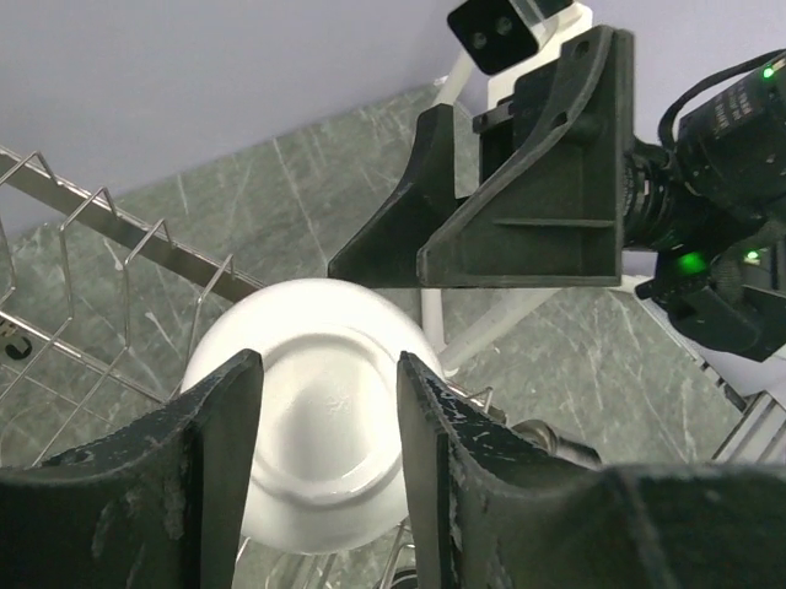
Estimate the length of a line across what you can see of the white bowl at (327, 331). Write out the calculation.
True size ~ 9.5 cm
Opposite edges: (272, 286), (378, 537)
Apparent size = sqrt((378 - 272)**2 + (537 - 286)**2) = 272 px
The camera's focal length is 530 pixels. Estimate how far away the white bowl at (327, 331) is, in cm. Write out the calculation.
Distance = focal length * true size / apparent size = 530 * 9.5 / 272 = 18.5 cm
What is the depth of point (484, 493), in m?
0.057
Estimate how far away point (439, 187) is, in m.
0.277
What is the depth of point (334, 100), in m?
0.792
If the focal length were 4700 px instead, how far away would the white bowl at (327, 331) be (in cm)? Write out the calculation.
Distance = focal length * true size / apparent size = 4700 * 9.5 / 272 = 164.2 cm
